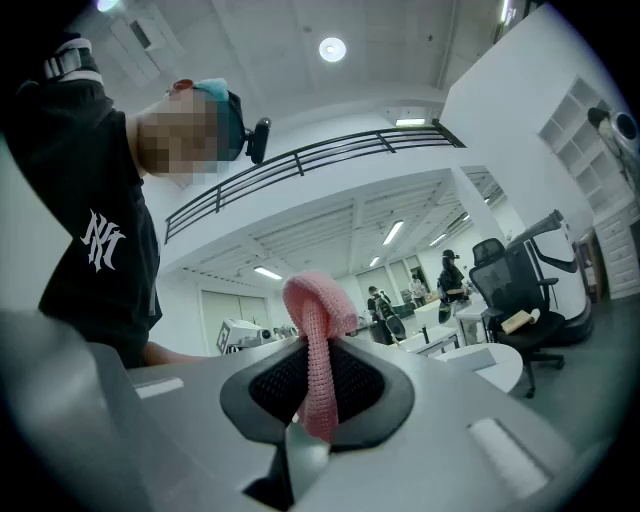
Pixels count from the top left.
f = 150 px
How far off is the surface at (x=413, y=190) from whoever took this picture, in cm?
251.9 centimetres
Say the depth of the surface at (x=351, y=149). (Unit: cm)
224.7 centimetres
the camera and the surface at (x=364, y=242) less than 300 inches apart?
Yes
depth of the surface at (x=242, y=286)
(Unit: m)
5.033 metres
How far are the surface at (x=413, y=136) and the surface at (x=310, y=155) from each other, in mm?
2069 millimetres
